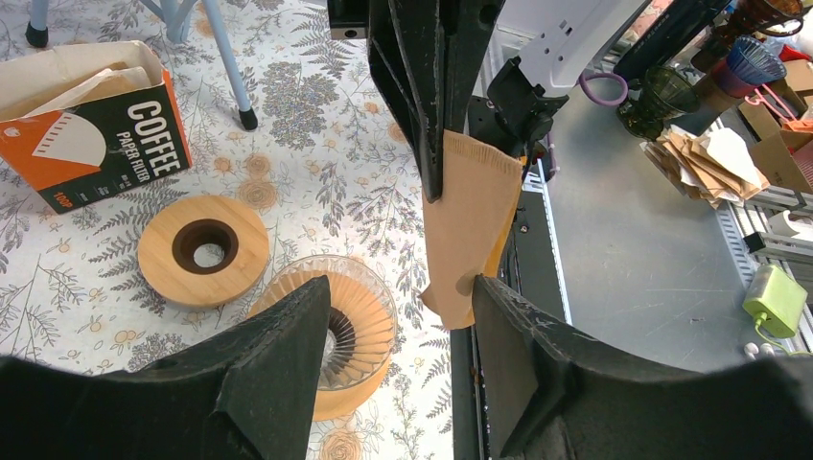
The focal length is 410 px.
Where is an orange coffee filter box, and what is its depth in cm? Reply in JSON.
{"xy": [91, 128], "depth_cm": 35.3}
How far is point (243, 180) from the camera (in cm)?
48.2
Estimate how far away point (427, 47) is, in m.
0.15
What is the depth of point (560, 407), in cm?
6.7
